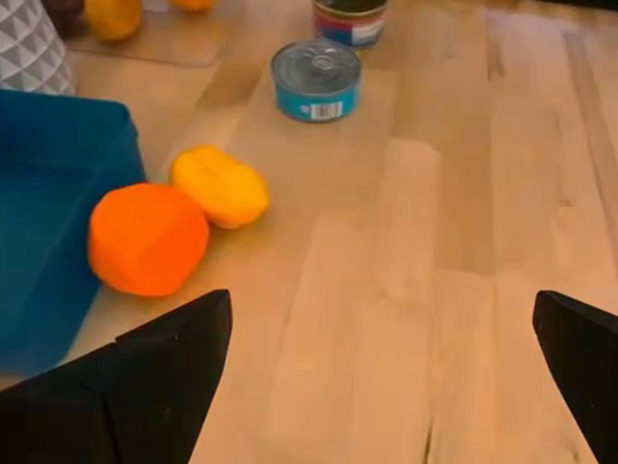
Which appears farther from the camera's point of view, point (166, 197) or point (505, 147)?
point (505, 147)

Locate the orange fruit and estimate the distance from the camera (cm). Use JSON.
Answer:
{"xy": [149, 239], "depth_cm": 27.0}

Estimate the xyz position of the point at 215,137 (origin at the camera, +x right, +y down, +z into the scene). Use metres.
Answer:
(-0.084, -0.086, 0.386)

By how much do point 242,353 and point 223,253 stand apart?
0.079m

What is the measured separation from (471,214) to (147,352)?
1.046ft

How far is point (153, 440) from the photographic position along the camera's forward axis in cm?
7.5

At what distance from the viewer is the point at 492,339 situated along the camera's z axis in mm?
281

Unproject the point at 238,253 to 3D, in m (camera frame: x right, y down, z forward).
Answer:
(-0.052, 0.016, 0.317)

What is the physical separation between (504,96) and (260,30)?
285mm

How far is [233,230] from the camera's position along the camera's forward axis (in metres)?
0.329

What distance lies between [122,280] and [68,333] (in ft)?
0.170

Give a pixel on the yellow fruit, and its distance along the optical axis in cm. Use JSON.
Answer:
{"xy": [222, 187], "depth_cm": 31.1}

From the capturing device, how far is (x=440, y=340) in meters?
0.280

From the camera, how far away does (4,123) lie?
0.341m

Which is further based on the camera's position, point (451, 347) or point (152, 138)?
point (152, 138)

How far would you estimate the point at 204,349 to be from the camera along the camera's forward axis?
9.1 cm

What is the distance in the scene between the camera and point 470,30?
507 millimetres

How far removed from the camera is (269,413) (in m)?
0.253
